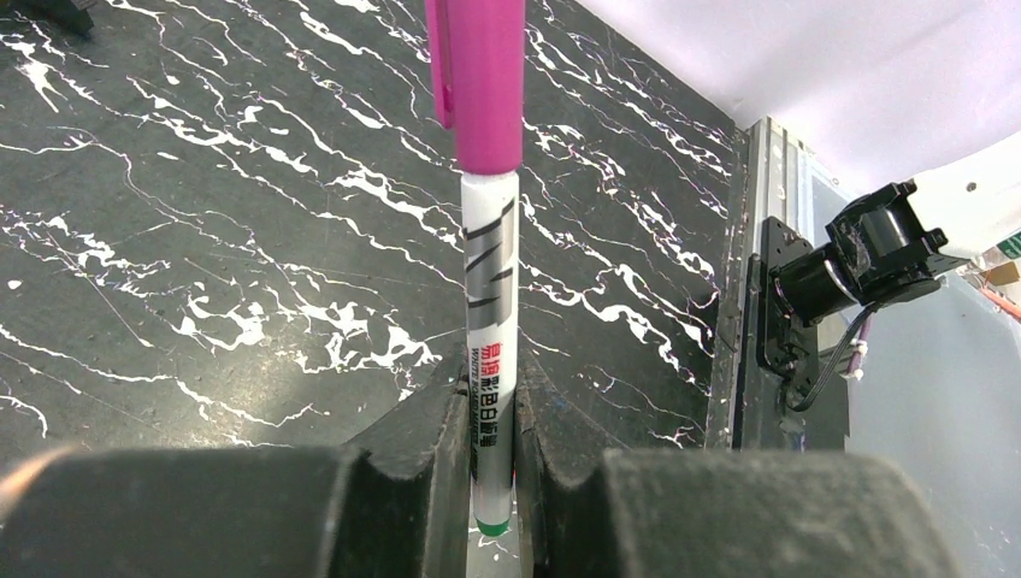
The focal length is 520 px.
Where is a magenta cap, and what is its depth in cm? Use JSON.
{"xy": [477, 27], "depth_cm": 7.1}
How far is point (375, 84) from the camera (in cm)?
39.9
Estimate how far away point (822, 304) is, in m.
0.484
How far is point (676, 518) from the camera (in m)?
0.031
